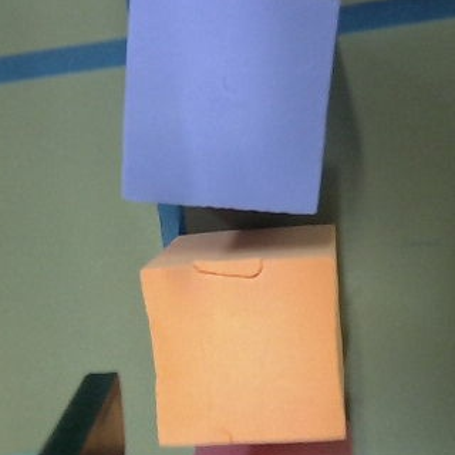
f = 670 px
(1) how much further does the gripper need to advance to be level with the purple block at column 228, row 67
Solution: 34 mm.
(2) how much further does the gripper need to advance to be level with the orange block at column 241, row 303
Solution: 37 mm.
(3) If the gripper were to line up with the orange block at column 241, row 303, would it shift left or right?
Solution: Left.
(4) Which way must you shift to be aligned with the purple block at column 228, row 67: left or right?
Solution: Left.
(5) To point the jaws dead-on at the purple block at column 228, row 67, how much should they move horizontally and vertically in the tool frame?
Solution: Left by 24 mm, then up by 75 mm.
